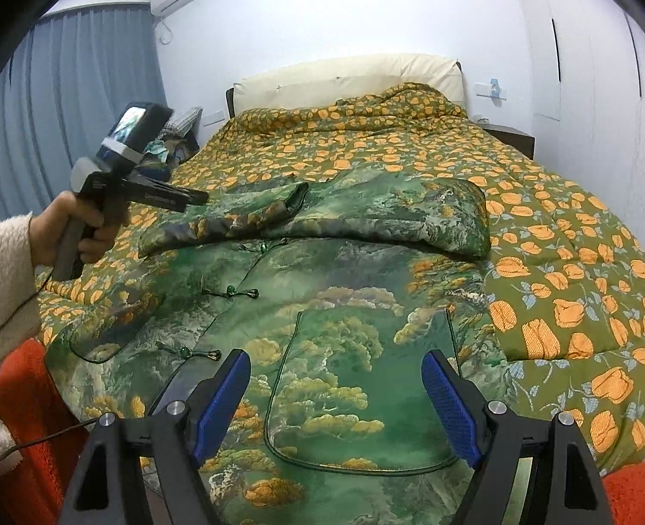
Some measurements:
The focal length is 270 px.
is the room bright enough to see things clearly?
yes, the room is well lit and most things are easy to make out.

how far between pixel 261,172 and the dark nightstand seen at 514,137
~1.639 m

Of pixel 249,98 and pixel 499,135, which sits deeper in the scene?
pixel 249,98

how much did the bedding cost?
i can't tell what the bedding cost from a photo.

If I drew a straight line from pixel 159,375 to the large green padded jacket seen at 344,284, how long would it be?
~0.217 m

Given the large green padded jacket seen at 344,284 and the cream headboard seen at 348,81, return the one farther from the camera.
the cream headboard

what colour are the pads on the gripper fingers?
the pads on the gripper fingers are blue.

